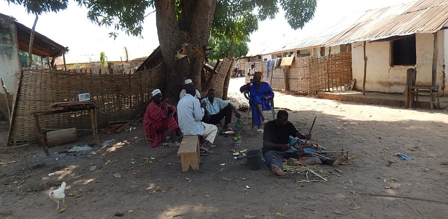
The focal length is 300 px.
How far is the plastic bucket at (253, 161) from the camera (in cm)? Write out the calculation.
Edges: (254, 149), (254, 170)
True span: about 32.0 cm
Span in pixels = 170 - 149 = 21 px
Depth = focal length * true span / span in pixels = 300 * 32.0 / 21 = 457.1 cm
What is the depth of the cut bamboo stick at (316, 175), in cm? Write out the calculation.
Edges: (306, 168), (327, 180)
True span: about 34.2 cm
Span in pixels = sqrt((327 - 306)^2 + (180 - 168)^2) = 24 px
Depth = focal length * true span / span in pixels = 300 * 34.2 / 24 = 427.5 cm
